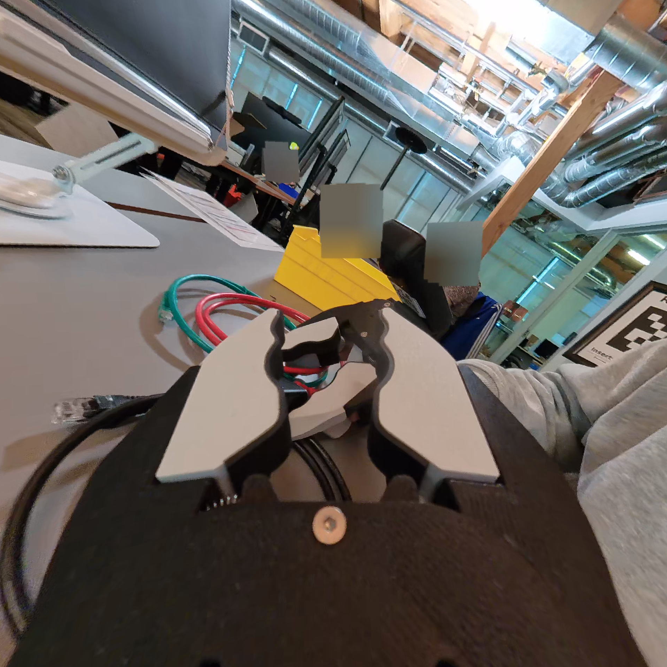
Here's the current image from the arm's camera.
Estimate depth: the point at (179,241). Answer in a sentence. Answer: Measured from the camera, the point at (179,241) is 42.2 cm away.
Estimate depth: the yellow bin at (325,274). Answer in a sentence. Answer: Measured from the camera, the yellow bin at (325,274) is 49.5 cm away.
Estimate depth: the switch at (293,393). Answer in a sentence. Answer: Measured from the camera, the switch at (293,393) is 20.9 cm away.
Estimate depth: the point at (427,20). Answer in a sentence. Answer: Measured from the camera, the point at (427,20) is 309.3 cm away.
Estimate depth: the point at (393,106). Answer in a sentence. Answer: Measured from the camera, the point at (393,106) is 469.1 cm away.
